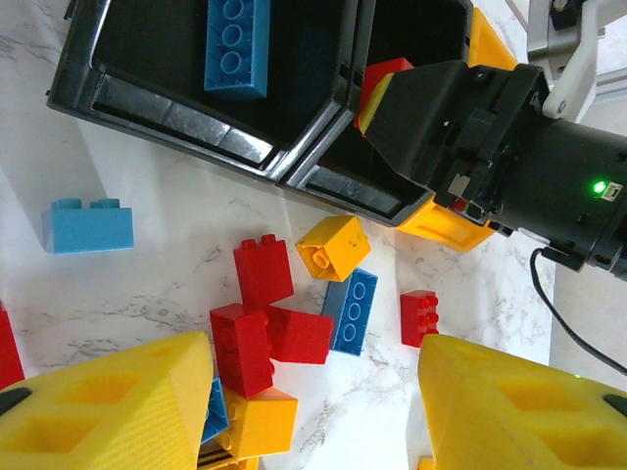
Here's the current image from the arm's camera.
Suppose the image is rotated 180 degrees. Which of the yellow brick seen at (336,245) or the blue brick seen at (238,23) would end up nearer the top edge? the yellow brick
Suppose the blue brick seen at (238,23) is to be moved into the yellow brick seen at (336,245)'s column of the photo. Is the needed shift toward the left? no
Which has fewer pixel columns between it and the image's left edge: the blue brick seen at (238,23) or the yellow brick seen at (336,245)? the blue brick
